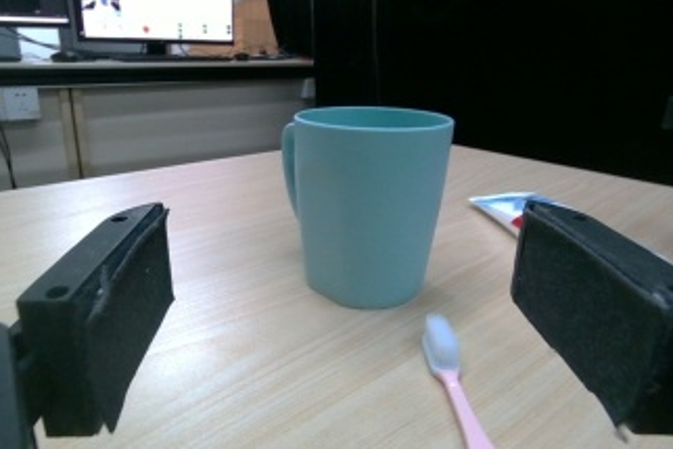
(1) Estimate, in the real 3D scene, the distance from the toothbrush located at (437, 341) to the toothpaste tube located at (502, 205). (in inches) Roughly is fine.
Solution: 8 inches.
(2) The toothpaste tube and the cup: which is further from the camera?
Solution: The toothpaste tube.
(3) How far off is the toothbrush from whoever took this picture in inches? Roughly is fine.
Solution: 8 inches.
